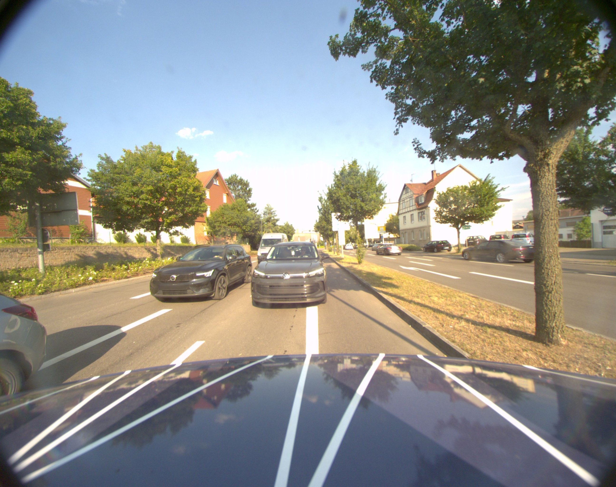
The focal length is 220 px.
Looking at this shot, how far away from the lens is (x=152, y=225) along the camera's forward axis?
1499 centimetres

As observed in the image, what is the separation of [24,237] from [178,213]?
11.6 metres

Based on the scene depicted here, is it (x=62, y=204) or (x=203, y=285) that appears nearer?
(x=203, y=285)

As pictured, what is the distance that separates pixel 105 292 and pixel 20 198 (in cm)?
456

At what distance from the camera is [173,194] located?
15052 mm

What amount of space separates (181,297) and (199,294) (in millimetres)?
434

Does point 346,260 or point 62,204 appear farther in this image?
point 346,260

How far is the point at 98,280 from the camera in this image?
9.34 meters

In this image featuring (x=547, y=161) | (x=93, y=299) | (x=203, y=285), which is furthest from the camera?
(x=93, y=299)

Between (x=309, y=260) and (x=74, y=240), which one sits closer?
(x=309, y=260)

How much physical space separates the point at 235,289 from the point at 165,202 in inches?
521

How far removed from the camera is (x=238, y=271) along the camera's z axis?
7.67 m

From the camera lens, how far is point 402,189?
40.5 meters

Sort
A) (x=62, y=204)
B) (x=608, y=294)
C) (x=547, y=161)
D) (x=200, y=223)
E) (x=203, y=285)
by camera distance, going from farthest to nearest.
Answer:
1. (x=200, y=223)
2. (x=62, y=204)
3. (x=608, y=294)
4. (x=203, y=285)
5. (x=547, y=161)

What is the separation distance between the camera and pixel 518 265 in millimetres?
12041

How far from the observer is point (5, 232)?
50.7ft

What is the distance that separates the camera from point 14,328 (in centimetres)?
212

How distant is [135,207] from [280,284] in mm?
15532

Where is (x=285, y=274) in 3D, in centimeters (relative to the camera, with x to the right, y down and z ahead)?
(-54, 65, 488)

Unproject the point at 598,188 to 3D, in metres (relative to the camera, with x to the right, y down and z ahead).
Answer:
(14.32, -2.83, 10.71)

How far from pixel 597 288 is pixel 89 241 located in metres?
32.9

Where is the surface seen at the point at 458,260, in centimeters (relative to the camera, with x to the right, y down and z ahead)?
(1152, 112, 1672)

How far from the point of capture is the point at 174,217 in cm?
1579
